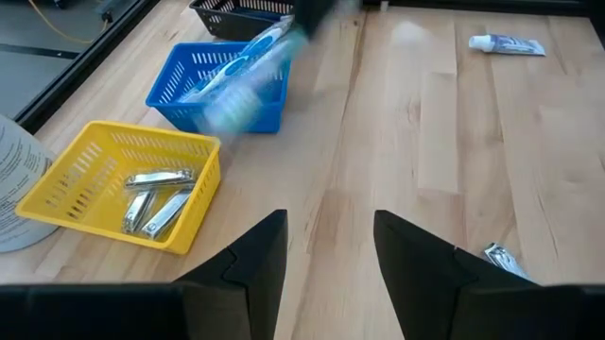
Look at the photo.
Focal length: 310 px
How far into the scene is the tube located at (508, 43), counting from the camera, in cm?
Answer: 41.9 centimetres
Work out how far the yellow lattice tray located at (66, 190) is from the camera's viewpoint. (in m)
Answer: 0.299 metres
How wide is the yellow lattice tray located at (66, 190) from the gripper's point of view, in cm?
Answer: 15.3 centimetres
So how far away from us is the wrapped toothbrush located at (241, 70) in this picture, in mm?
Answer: 358 millimetres
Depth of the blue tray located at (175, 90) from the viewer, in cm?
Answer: 38.0 centimetres
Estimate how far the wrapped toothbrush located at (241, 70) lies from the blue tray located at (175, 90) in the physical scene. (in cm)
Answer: 9.2 centimetres
